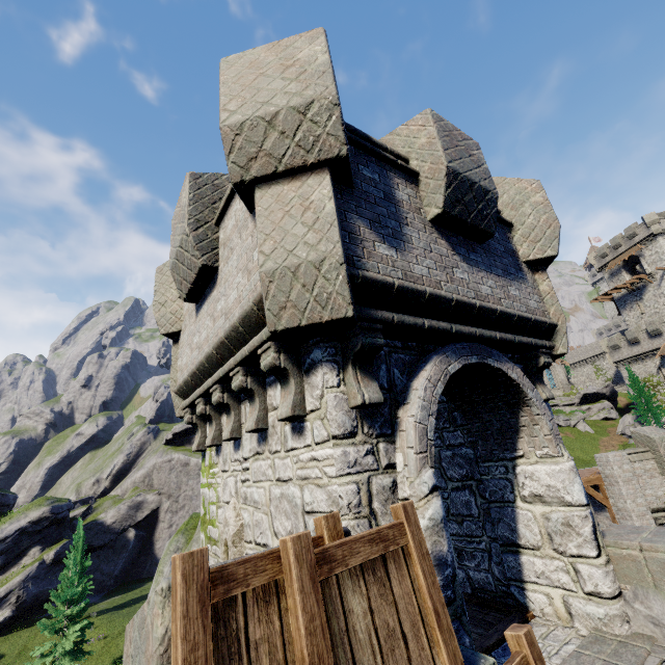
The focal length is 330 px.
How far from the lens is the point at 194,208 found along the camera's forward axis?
540cm

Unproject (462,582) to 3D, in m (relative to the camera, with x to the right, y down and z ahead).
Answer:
(2.40, 4.61, 6.13)

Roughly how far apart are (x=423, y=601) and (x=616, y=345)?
60.5 m

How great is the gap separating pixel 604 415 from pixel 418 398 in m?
66.0

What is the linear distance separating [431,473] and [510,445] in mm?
2953

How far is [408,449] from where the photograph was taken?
3461 mm

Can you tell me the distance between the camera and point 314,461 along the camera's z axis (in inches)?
133

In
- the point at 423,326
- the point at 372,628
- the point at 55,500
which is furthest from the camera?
the point at 55,500

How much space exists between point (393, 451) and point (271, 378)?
5.96 feet

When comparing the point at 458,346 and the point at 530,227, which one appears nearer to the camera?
the point at 458,346

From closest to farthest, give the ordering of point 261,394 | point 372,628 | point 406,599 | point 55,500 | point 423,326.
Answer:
point 372,628 < point 406,599 < point 423,326 < point 261,394 < point 55,500

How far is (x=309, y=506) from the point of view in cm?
339

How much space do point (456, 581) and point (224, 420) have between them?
13.7 ft

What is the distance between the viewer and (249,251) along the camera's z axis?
414 cm

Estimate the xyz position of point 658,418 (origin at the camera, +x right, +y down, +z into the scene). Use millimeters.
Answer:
(39188, 10312, 40000)

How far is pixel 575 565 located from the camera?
472cm

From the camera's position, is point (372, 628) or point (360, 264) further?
point (360, 264)

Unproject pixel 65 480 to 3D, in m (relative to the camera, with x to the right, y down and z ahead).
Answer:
(-56.01, 31.12, 69.88)

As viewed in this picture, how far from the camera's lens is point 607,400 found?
2202 inches

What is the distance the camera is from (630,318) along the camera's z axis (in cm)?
5162

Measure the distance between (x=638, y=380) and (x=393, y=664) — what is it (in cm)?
5677

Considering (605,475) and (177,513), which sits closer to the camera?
(605,475)

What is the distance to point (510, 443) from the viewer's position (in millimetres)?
5590
